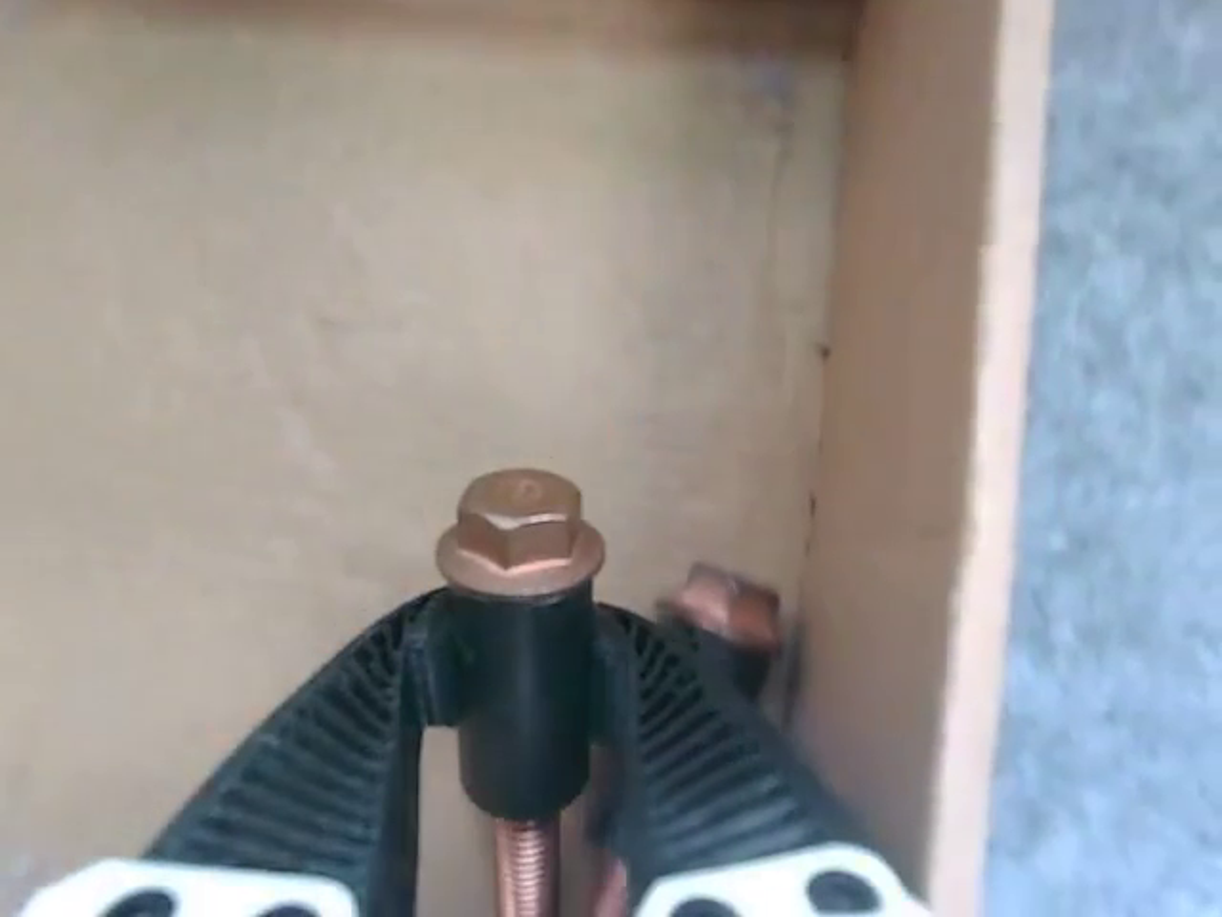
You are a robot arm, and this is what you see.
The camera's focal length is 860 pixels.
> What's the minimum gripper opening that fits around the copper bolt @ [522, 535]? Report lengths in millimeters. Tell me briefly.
For the copper bolt @ [522, 535], the width is 20 millimeters.
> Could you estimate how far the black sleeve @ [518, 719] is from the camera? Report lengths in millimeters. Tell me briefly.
The camera is separated from the black sleeve @ [518, 719] by 113 millimeters.
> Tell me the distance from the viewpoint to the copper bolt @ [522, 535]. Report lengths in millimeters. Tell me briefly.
In camera coordinates, the copper bolt @ [522, 535] has a depth of 105 millimeters.
